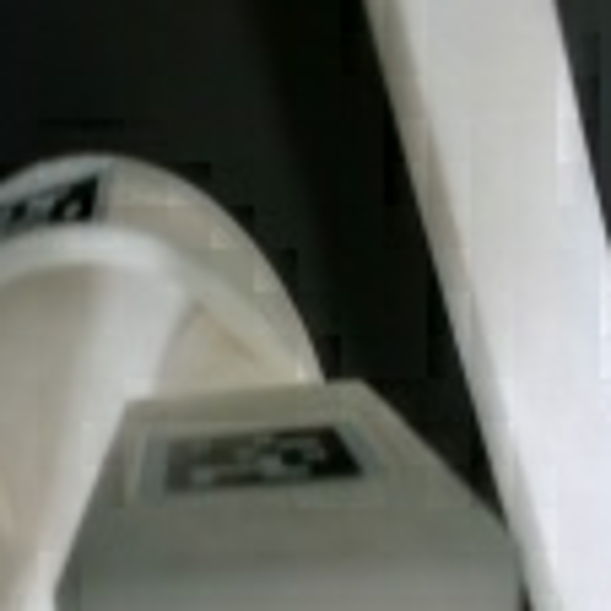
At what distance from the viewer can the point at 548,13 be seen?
0.418 feet

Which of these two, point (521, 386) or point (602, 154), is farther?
point (602, 154)

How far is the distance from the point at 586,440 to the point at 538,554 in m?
0.013

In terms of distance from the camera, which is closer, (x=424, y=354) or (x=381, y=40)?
(x=381, y=40)

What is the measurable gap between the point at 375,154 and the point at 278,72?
0.020m

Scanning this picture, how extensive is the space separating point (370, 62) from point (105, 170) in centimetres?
4.9

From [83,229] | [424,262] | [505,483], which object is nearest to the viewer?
[83,229]

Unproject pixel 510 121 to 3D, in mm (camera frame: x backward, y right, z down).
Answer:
(-130, 30, -15)

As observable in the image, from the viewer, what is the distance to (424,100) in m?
0.127

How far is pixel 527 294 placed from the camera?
13.6 cm

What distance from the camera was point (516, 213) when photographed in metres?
0.133

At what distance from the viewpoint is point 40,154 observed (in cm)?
14.9

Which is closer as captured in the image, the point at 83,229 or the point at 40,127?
the point at 83,229

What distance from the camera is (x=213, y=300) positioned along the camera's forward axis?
0.423ft

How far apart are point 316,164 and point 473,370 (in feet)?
0.122

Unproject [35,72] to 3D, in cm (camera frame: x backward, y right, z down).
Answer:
(-14.6, -4.7, -2.3)

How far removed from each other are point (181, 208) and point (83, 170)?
1.8 cm

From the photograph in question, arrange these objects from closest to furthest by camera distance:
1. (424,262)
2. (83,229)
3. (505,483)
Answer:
(83,229)
(505,483)
(424,262)

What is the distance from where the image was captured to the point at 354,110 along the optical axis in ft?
0.515

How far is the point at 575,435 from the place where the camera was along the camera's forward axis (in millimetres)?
141

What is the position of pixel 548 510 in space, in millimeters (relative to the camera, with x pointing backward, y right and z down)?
(-143, 39, 19)

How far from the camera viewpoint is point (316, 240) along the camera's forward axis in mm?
160
